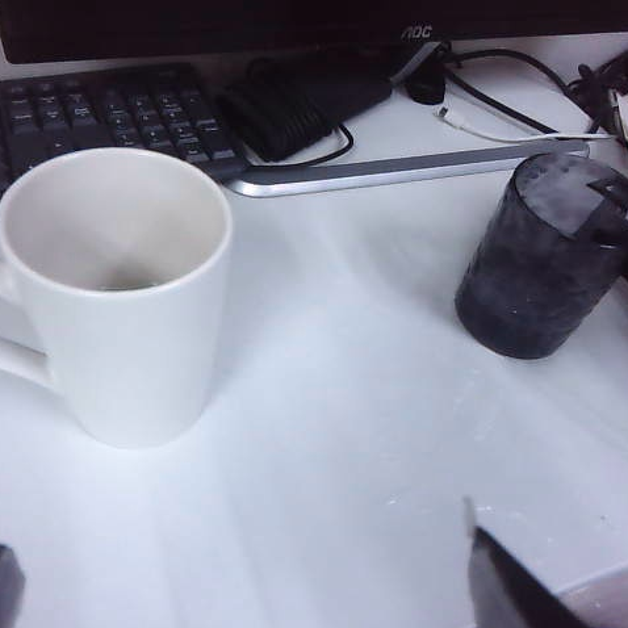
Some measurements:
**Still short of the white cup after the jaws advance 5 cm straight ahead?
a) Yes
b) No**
a) Yes

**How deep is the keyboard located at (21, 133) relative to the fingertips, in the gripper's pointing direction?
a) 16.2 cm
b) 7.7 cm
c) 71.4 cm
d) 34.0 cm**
d) 34.0 cm

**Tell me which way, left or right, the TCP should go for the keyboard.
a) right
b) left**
b) left

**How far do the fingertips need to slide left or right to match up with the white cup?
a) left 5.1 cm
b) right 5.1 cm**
a) left 5.1 cm

